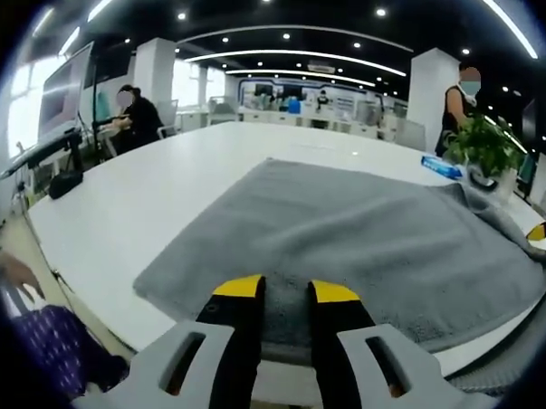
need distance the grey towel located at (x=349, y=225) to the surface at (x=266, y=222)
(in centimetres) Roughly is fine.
9 cm

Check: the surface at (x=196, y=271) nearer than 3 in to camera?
no

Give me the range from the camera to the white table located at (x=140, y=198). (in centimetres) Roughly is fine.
22 cm

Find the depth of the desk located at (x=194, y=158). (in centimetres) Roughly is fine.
38 cm

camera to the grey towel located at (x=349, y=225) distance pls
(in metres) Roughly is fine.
0.19 m

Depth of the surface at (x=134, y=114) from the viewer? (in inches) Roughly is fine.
57 in

